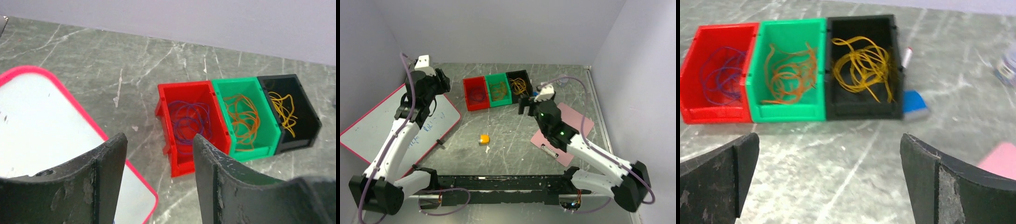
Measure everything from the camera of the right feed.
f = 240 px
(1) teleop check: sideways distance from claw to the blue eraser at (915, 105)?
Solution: right 13.1 cm
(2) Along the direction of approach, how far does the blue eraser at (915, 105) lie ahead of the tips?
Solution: 18.3 cm
